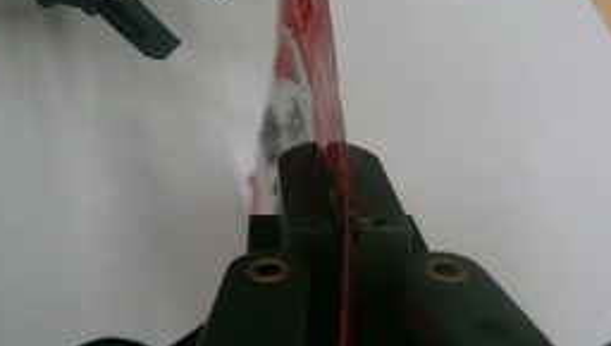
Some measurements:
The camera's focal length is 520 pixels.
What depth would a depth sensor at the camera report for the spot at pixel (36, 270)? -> 29.1 cm
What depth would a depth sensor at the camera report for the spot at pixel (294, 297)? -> 6.8 cm
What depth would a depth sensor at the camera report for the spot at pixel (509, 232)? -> 34.5 cm
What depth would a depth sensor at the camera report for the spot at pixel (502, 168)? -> 36.4 cm
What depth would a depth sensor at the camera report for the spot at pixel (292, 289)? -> 6.9 cm
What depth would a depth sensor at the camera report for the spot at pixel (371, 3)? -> 41.1 cm
